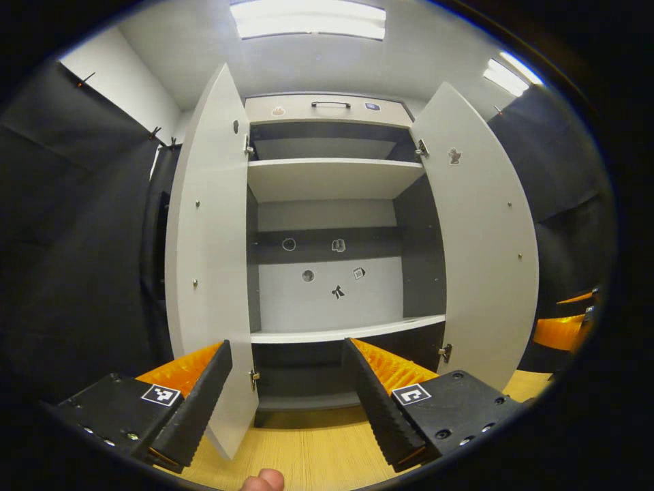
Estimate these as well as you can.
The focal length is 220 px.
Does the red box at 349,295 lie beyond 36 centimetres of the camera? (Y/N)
not in this picture
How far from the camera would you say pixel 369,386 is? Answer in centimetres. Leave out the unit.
8.6
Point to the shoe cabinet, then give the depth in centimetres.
328,204, 68.1 centimetres
